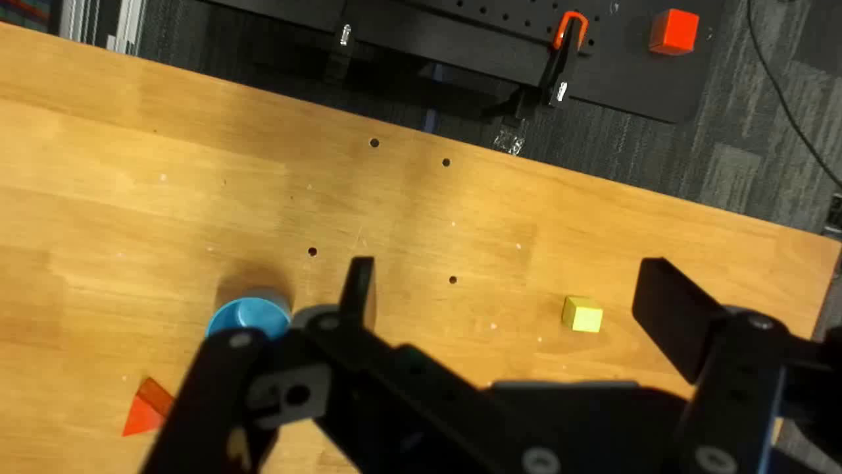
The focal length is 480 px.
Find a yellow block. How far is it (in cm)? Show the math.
Location: (583, 311)
Endpoints: (562, 311), (601, 317)
Size in pixels = sqrt((601 - 562)^2 + (317 - 311)^2) = 39 px
Physical size ≈ 4.6 cm
Distance = focal length * physical size / size in pixels = 480 * 4.6 / 39 = 56.6 cm
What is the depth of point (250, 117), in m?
0.50
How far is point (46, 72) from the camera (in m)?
0.46
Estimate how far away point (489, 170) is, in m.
0.55
